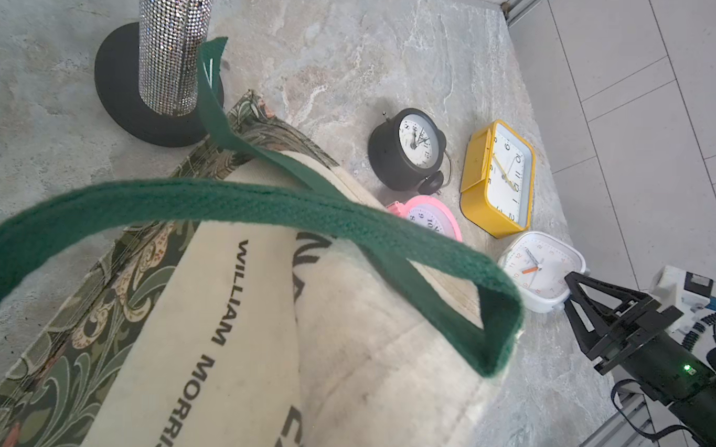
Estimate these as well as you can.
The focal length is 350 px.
Roughly how far is point 15,347 from point 533,100 in the actual scene?
[A] 0.462 metres [B] 2.826 metres [C] 0.845 metres [D] 1.546 metres

C

Is it point 15,347 or point 684,379 that's closer to the camera?
[A] point 15,347 [B] point 684,379

A

How much more depth does point 572,97 have than point 404,83?
[A] 0.042 metres [B] 0.086 metres [C] 0.172 metres [D] 0.021 metres

C

Is point 2,140 or is point 533,100 the farther one from the camera?
[A] point 2,140 [B] point 533,100

B

For this image, determine the depth of point 578,75.
[A] 0.224 metres [B] 1.216 metres [C] 0.692 metres [D] 0.394 metres

C

Measure the straight-line distance from point 578,75 to point 572,97.

0.033 metres

How far are point 404,83 and point 2,140 from each other?
[A] 0.713 metres [B] 1.114 metres [C] 0.456 metres [D] 0.292 metres

C

